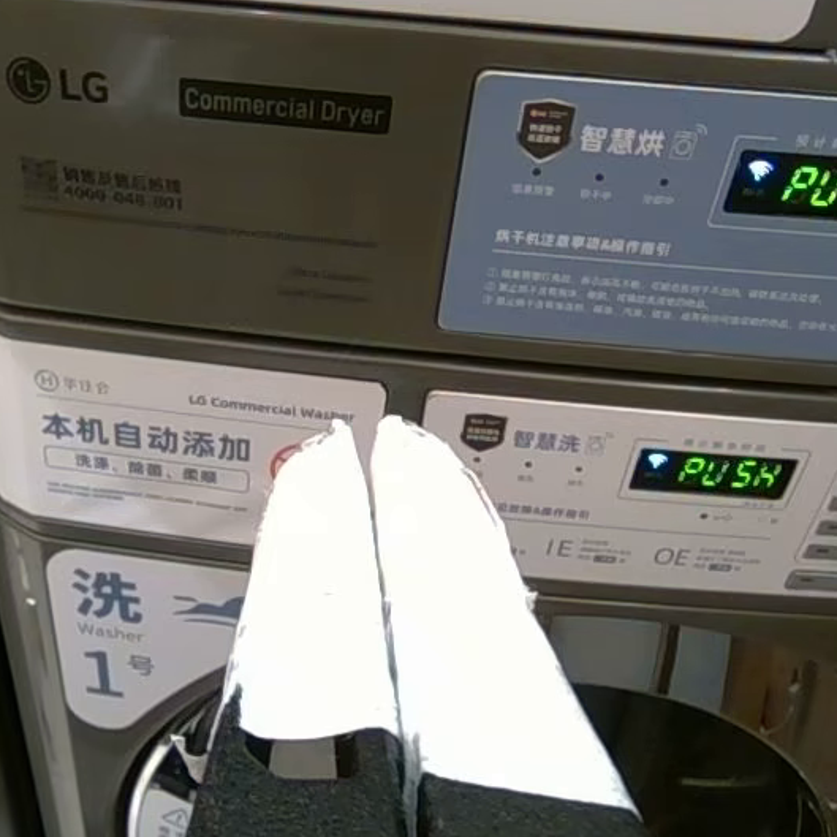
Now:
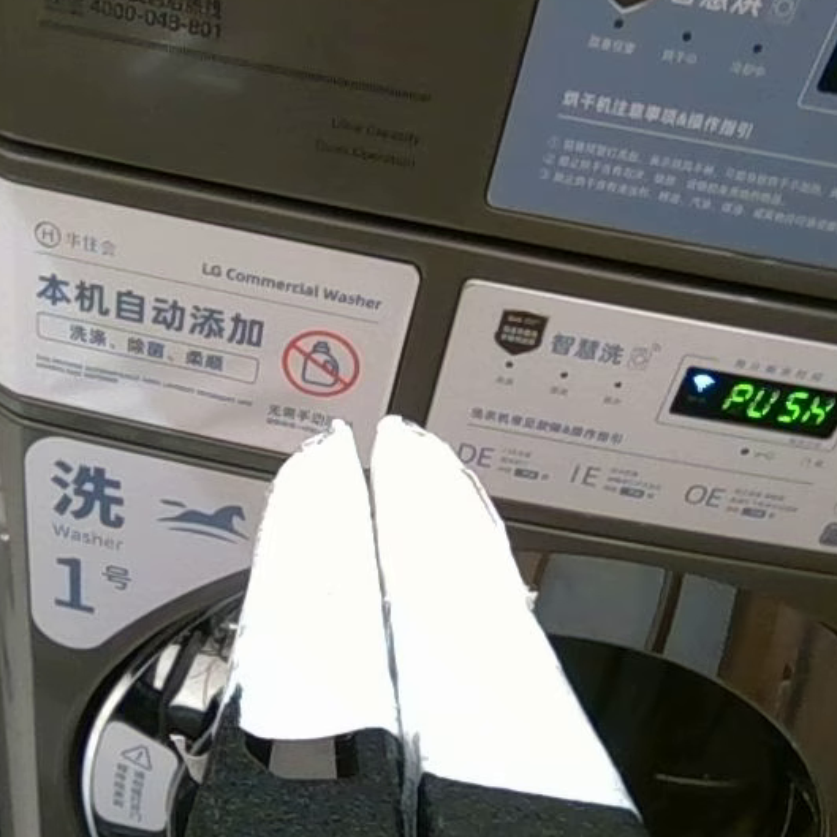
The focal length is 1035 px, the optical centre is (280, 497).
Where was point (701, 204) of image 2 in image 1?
[633, 313]
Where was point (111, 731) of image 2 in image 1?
[150, 799]
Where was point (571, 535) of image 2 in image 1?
[554, 599]
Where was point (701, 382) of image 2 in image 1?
[655, 460]
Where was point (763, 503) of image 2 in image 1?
[727, 559]
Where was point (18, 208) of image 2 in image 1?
[18, 359]
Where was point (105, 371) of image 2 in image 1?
[110, 490]
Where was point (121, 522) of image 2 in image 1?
[139, 618]
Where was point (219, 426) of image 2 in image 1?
[219, 530]
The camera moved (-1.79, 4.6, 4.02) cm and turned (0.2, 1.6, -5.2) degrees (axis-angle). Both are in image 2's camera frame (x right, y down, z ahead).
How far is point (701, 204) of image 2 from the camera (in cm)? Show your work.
In image 1: (633, 313)
Lens distortion: small
Without the rotation = (633, 313) rotated by (-0.2, -1.6, 5.2) degrees = (616, 350)
Disparity in y = 350 - 204 = 146 px
Pixels from centre = 350 - 497 = -147 px
Depth = (focal length · move down - pixels from centre · move ahead) / disparity = (1035 · 4.6 - (-147) · 4.02) / 146 = (4761 - (-590.94)) / 146 = 5351.94 / 146 = 36.7 cm
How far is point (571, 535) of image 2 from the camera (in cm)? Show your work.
In image 1: (554, 599)
Lens distortion: small
Without the rotation = (554, 599) rotated by (-0.2, -1.6, 5.2) degrees = (513, 625)
Disparity in y = 625 - 535 = 90 px
Pixels from centre = 625 - 497 = 128 px
Depth = (focal length · move down - pixels from centre · move ahead) / disparity = (1035 · 4.6 - 128 · 4.02) / 90 = (4761 - 514.56) / 90 = 4246.44 / 90 = 47.2 cm
